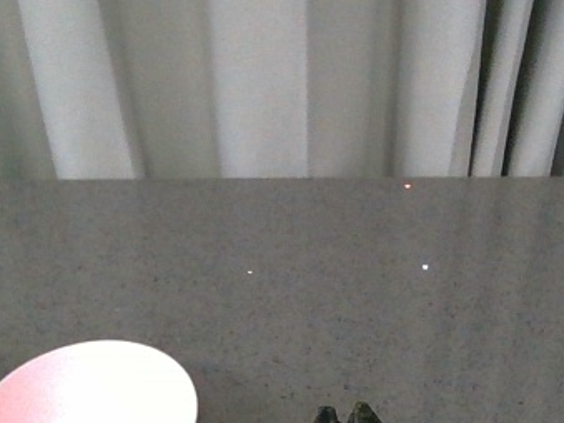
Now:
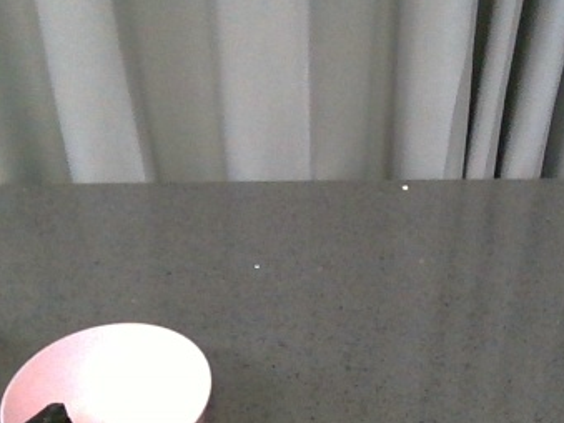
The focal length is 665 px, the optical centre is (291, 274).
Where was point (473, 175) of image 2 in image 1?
[479, 173]
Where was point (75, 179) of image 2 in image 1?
[60, 174]
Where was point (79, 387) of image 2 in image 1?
[54, 412]
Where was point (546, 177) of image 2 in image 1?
[557, 175]
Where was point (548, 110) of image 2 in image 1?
[559, 105]
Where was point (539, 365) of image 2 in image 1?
[553, 385]
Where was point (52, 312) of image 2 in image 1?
[30, 322]
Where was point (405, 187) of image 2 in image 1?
[407, 185]
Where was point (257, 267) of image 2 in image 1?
[250, 272]
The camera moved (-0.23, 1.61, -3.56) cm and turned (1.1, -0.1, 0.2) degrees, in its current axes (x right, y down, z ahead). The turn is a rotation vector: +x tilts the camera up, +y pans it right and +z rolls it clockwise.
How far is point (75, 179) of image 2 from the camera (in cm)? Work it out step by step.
Same point in image 1: (60, 174)
Lens distortion: small
With the camera's turn undone = (60, 174) rotated by (-1.1, 0.1, -0.2) degrees = (62, 188)
Parallax in x = 62 - 75 = -13 px
Pixels from centre = 62 - 291 = -229 px
Depth = (focal length * move right - pixels from centre * move ahead) / parallax = (665 * (-0.23) - (-229) * (-3.56)) / (-13) = (-152.95 - 815.24) / (-13) = -968.19 / (-13) = 74.5 cm
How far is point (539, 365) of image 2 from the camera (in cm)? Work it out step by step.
Same point in image 1: (553, 385)
Lens distortion: small
With the camera's turn undone = (553, 385) rotated by (-1.1, 0.1, -0.2) degrees = (556, 397)
Parallax in y = 397 - 365 = 32 px
Pixels from centre = 397 - 274 = 123 px
Depth = (focal length * move down - pixels from centre * move ahead) / parallax = (665 * 1.61 - 123 * (-3.56)) / 32 = (1070.65 - (-437.88)) / 32 = 1508.53 / 32 = 47.1 cm
